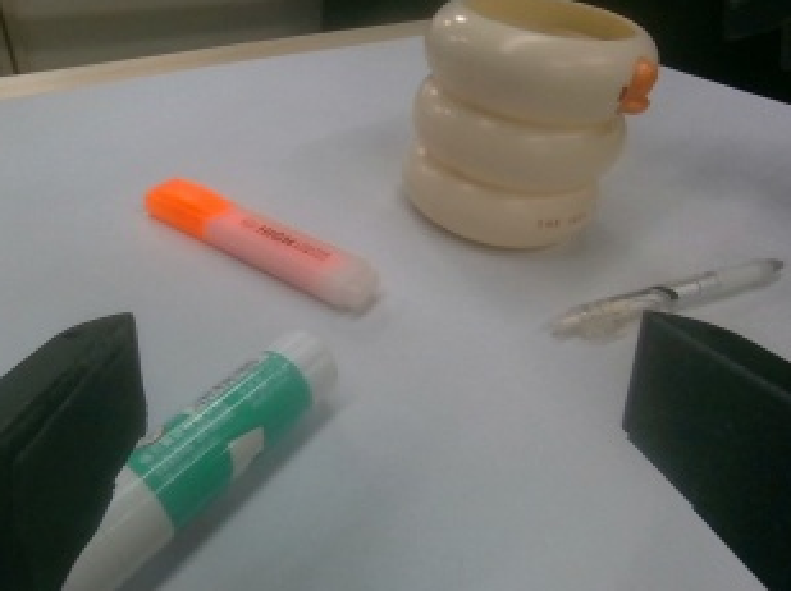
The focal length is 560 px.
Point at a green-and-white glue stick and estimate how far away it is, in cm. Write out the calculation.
Position in the image: (185, 464)
Edges: (157, 432), (216, 496)
Size in pixels = √((216 − 157)² + (496 − 432)²) = 87 px
Actual size ≈ 2.4 cm
Distance from the camera = focal length × actual size ÷ size in pixels = 560 × 2.4 ÷ 87 = 15.4 cm
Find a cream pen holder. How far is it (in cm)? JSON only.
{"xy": [543, 65], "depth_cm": 21.7}
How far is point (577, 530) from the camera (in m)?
0.166
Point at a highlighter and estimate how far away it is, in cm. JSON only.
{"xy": [321, 269], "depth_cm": 23.1}
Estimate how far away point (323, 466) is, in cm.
17.6
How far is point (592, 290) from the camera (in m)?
0.260
